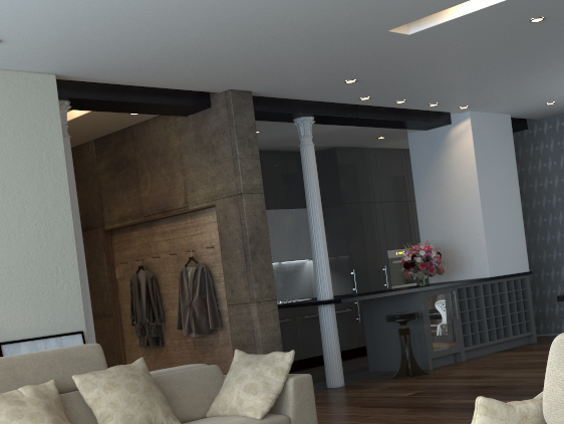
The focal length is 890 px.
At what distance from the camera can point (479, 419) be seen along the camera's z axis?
234 cm

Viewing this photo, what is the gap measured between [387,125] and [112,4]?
18.3 ft

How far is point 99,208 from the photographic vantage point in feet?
32.7

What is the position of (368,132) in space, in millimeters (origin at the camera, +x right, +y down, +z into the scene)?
(1138, -1037, 11727)

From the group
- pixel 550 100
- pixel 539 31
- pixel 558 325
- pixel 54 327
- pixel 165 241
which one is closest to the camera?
pixel 54 327

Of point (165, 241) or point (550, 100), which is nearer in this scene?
point (165, 241)

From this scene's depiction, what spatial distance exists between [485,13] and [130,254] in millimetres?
4772

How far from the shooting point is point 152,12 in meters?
5.88

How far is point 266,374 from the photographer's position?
539 centimetres

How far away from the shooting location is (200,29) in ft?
20.9

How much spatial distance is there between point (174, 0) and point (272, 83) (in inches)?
105

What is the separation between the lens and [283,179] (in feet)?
40.7

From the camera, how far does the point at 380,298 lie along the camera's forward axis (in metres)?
10.4

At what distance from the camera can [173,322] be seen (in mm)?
9258

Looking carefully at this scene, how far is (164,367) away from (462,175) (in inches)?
174

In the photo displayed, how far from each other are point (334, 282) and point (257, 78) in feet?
17.2

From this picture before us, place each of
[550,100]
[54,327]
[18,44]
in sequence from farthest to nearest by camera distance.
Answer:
1. [550,100]
2. [54,327]
3. [18,44]

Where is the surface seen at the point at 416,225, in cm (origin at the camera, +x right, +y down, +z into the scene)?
(208, 21, 1365)

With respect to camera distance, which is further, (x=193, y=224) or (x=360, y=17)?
(x=193, y=224)

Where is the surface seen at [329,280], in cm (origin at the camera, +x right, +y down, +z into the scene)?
(51, 74, 948)

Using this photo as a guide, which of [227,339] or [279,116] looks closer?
[227,339]

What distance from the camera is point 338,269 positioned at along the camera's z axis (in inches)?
498

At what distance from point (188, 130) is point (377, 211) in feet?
16.2
